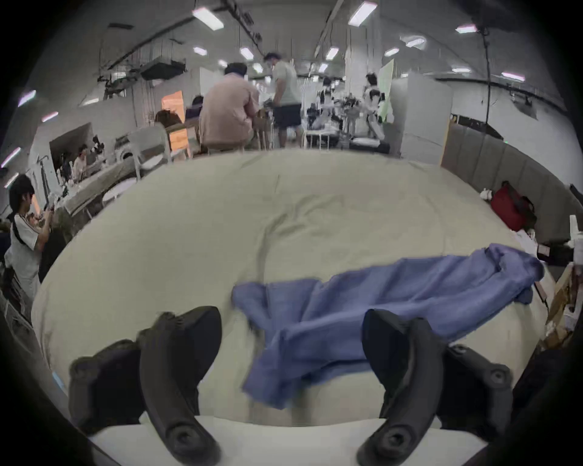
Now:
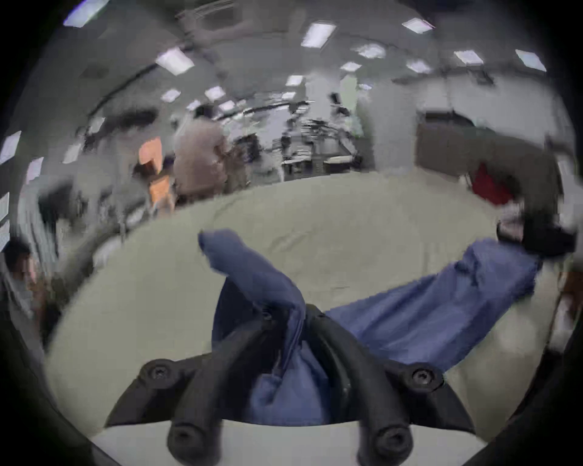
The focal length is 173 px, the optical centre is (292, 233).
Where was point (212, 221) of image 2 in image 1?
[236, 173]
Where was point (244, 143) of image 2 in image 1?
[271, 107]
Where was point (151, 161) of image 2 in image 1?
[174, 112]
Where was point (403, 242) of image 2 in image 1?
[423, 227]
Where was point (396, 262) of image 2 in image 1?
[415, 242]
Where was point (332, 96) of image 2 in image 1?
[371, 77]
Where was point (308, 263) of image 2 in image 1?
[335, 224]
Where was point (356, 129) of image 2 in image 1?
[388, 116]
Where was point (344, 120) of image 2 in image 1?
[377, 103]
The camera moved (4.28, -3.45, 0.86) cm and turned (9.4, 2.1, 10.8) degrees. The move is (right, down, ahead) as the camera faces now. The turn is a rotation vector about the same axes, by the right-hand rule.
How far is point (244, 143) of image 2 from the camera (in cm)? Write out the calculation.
Same point in image 1: (271, 107)
Lens distortion: too large to triangulate
Depth ≈ 648.6 cm
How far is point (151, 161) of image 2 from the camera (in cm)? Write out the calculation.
Same point in image 1: (174, 112)
Lens distortion: too large to triangulate
Depth ≈ 503.3 cm
